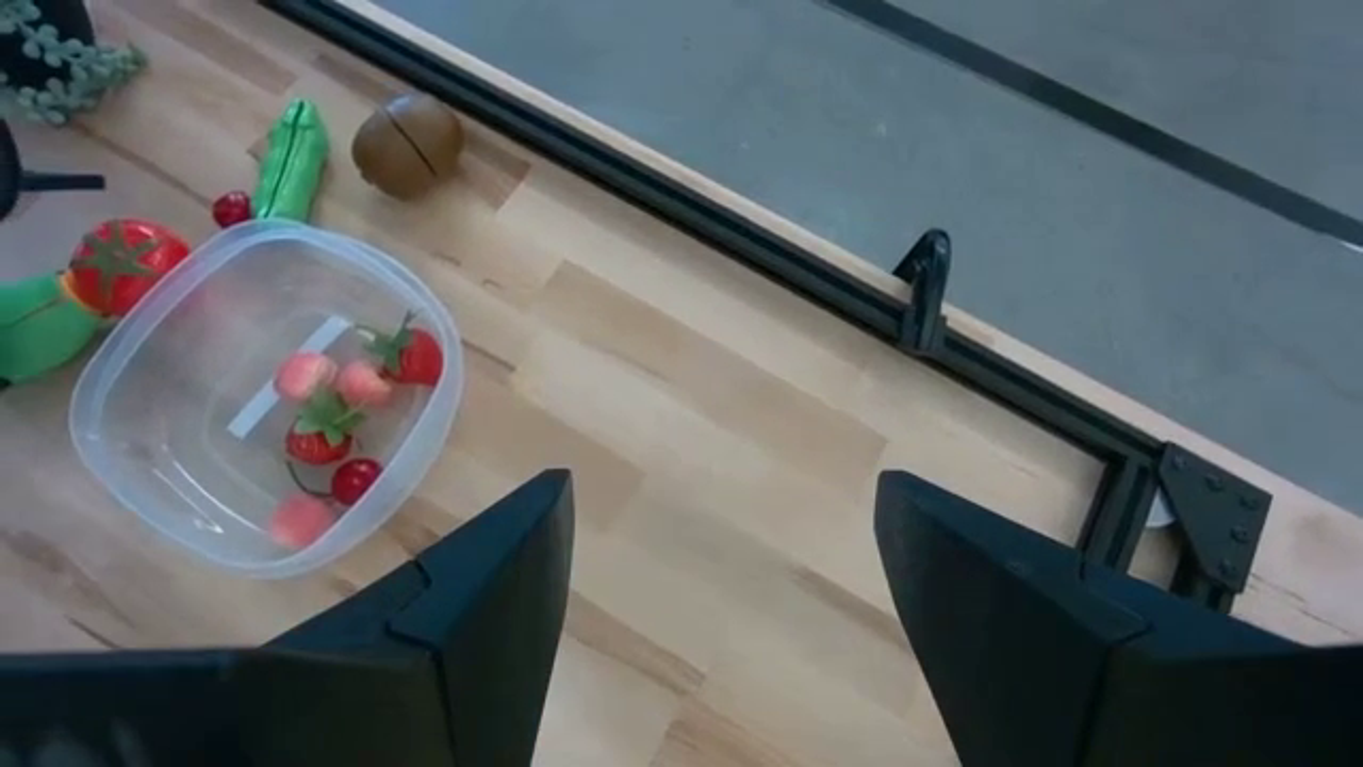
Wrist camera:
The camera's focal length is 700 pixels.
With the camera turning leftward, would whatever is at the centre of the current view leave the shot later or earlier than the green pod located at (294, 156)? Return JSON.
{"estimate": "earlier"}
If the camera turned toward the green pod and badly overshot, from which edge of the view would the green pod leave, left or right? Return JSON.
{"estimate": "right"}
